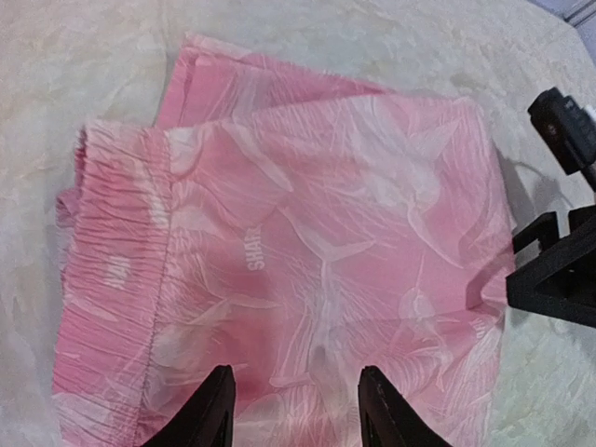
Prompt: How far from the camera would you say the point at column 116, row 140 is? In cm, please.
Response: roughly 10.2cm

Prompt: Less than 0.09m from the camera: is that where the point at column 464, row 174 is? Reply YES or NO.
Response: NO

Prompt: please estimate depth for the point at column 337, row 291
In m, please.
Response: roughly 0.152m

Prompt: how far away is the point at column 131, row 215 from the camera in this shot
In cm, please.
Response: roughly 11.0cm

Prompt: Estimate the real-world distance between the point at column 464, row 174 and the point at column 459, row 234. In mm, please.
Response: roughly 34mm

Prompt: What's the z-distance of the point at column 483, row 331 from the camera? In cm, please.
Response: roughly 16.1cm

